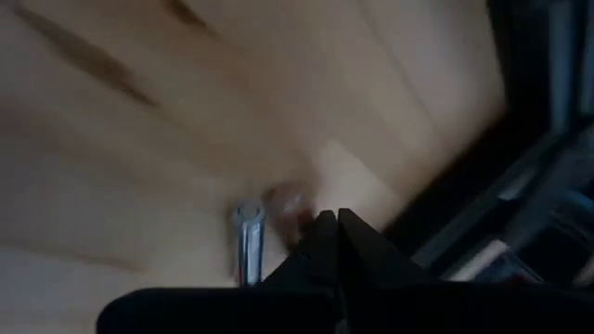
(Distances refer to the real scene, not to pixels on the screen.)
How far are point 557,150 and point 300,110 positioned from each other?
12.8 centimetres

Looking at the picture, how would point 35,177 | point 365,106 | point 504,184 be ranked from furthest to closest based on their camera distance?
point 504,184, point 365,106, point 35,177

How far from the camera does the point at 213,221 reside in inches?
4.02

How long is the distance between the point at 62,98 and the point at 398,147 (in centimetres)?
10.9

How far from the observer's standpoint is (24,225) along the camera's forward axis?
7.4cm

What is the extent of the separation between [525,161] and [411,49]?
0.084 m

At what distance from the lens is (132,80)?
67 millimetres

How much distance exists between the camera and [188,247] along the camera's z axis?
0.339ft

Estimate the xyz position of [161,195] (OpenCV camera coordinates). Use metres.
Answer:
(-0.040, 0.008, 0.087)

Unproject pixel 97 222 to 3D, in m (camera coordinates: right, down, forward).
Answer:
(-0.056, 0.015, 0.083)

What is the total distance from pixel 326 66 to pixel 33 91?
0.224 feet

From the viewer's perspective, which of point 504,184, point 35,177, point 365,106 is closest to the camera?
point 35,177

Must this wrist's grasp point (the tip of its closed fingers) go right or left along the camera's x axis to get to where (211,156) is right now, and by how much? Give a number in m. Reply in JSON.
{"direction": "left", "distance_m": 0.036}

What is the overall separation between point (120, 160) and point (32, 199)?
0.070 feet

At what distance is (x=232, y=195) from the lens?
9.9 centimetres

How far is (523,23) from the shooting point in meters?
0.100

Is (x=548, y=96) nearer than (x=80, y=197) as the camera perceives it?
No

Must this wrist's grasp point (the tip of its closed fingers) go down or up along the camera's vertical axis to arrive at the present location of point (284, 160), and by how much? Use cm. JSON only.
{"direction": "up", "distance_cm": 2.1}

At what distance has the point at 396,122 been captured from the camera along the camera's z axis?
0.377ft

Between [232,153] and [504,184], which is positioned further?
[504,184]

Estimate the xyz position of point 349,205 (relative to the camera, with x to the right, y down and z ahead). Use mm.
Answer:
(22, 16, 132)

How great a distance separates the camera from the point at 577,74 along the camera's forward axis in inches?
4.48

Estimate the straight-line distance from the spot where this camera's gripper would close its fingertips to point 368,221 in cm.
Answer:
4.4

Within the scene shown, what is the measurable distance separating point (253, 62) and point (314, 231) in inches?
1.89

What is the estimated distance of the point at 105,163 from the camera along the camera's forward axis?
7.5 cm

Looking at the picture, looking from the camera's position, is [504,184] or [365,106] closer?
[365,106]

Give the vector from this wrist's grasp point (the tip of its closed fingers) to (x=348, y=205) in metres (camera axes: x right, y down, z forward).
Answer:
(0.011, -0.003, 0.022)
